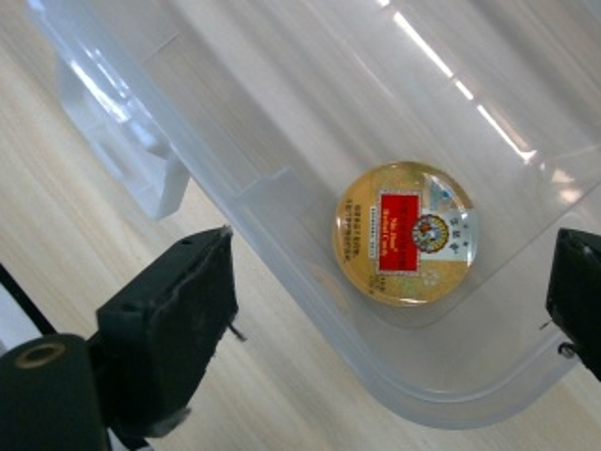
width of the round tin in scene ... 7 cm
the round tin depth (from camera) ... 20 cm
